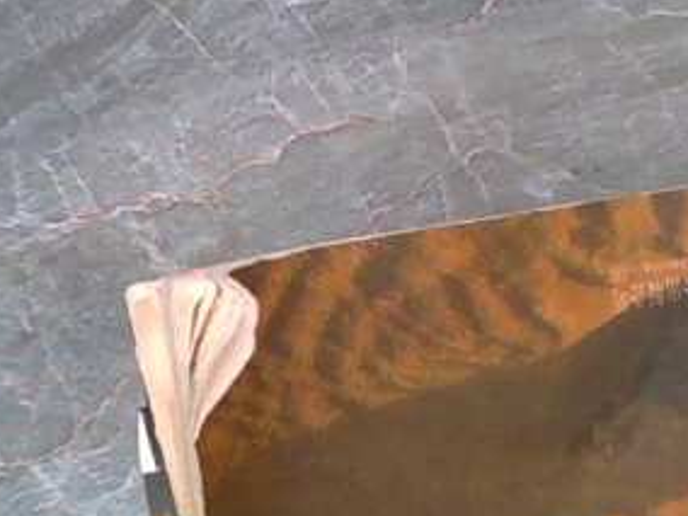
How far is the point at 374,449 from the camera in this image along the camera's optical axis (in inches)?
5.62

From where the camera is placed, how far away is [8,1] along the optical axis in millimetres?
168

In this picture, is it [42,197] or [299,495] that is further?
[42,197]

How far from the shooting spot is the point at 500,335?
144mm

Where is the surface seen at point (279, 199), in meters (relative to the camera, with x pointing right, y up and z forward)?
(-0.011, 0.010, 0.161)

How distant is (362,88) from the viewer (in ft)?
0.526

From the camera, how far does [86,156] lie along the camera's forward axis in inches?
6.48

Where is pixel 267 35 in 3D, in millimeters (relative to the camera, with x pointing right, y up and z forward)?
(-13, 38, 162)

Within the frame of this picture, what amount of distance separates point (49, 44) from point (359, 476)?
0.306ft

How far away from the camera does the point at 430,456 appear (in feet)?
0.468

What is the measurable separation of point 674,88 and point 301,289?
0.220 feet

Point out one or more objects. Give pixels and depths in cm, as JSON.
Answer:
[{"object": "picture book", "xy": [621, 415], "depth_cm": 14.2}, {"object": "grey table", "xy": [185, 52], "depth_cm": 16.4}]

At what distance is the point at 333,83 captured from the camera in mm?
161

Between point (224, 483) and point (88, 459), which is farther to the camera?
point (88, 459)

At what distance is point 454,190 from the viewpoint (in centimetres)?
15.8

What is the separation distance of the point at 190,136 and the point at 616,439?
8.4 centimetres

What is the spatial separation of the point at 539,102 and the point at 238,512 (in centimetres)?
8.0
